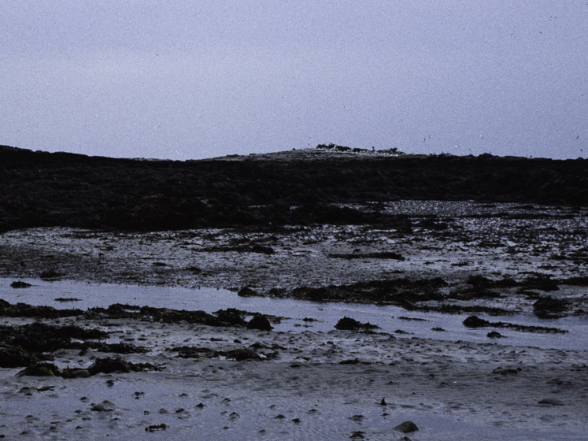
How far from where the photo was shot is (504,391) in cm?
1133

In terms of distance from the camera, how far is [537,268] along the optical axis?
22.6 metres

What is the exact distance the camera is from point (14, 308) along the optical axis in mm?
15410

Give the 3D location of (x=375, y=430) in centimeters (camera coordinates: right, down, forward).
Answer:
(60, 164, 937)

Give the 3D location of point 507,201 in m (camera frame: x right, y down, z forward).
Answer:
(7.15, -0.68, 41.25)

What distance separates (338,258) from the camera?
78.0ft

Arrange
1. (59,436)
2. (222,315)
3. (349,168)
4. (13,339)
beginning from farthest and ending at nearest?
(349,168), (222,315), (13,339), (59,436)

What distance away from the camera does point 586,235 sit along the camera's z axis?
2943 cm

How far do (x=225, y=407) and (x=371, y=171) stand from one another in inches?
1596

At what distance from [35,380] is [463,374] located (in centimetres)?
433

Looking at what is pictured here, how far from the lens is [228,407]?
9920 millimetres

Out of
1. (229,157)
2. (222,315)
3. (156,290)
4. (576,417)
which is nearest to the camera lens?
(576,417)

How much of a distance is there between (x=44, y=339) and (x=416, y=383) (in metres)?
4.14

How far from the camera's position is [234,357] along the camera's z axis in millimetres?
12348

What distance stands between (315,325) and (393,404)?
195 inches

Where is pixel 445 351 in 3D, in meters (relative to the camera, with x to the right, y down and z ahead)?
(1.66, 1.46, 13.53)

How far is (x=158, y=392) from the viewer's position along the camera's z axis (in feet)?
34.0

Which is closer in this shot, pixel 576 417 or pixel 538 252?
pixel 576 417

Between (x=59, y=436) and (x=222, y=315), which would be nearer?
(x=59, y=436)

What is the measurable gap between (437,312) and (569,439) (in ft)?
25.7

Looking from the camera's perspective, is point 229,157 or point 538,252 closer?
point 538,252

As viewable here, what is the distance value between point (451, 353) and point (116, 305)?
4942 mm

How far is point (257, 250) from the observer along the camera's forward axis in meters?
24.8
